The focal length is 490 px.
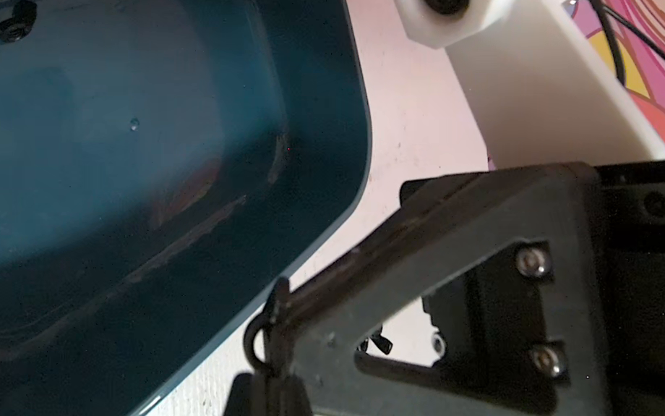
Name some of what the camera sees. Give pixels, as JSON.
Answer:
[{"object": "nut", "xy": [254, 341]}]

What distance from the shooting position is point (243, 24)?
0.29 metres

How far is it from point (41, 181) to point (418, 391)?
16.7 cm

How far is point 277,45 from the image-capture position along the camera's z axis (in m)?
0.30

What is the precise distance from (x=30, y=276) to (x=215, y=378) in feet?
0.42

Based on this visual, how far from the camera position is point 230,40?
0.916 ft

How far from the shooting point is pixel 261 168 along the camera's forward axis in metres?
0.31

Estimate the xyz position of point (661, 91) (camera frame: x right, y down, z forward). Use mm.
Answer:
(392, -138, 632)

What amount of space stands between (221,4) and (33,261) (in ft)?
0.55

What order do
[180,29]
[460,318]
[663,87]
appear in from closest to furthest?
[460,318] → [180,29] → [663,87]

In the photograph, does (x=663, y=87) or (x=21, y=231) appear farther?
(x=663, y=87)

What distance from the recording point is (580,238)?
0.431 ft

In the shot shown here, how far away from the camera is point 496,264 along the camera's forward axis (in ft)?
0.46

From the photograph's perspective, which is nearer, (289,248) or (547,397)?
(547,397)

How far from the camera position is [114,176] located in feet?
0.72

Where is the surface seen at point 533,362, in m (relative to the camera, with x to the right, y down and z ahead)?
(0.049, 0.035, 0.136)

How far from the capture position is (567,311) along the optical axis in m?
0.13

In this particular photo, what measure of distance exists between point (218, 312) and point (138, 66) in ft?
0.39
